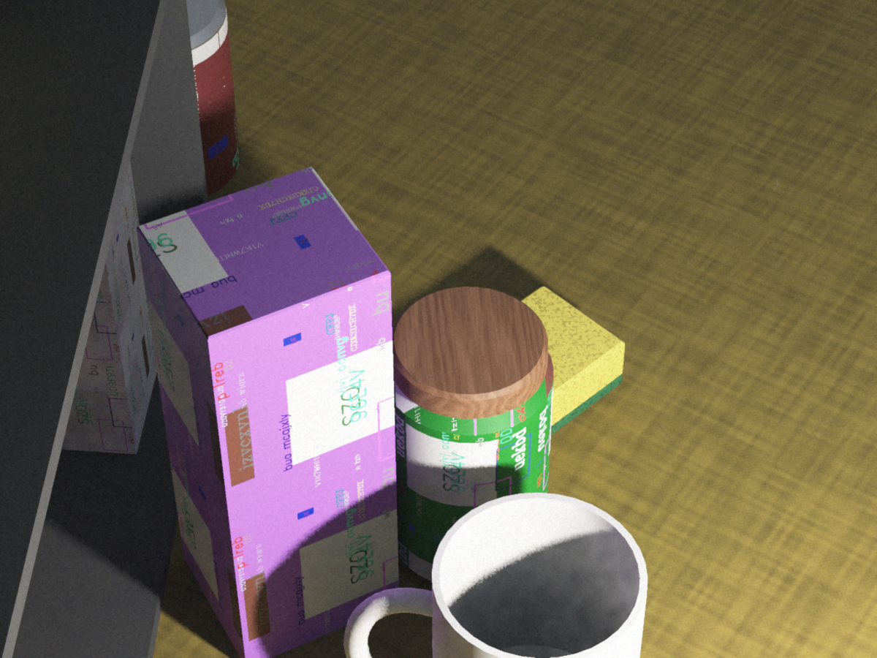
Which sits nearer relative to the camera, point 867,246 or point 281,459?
point 281,459

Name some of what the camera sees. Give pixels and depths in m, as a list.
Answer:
- jar [466, 411]: 0.870 m

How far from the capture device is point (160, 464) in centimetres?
99.7

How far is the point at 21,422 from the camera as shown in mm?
724

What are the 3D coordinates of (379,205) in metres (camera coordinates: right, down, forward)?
(-0.032, -0.067, 1.141)

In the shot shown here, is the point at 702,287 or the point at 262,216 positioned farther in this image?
the point at 702,287

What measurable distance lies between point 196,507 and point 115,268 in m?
0.114

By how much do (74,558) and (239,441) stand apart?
17.1cm

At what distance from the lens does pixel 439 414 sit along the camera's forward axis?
0.875 metres

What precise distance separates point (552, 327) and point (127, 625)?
25.7 cm

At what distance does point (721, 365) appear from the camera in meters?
1.056

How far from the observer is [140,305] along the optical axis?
0.989 m

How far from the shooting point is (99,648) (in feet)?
3.026

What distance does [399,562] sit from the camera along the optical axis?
96.9cm

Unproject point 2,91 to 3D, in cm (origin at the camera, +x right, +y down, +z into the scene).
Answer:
(-17.7, -9.6, 85.0)

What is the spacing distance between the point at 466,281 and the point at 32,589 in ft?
0.946

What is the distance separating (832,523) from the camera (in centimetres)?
98.5

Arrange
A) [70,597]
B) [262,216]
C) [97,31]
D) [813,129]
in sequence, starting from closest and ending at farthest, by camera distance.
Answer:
1. [262,216]
2. [97,31]
3. [70,597]
4. [813,129]
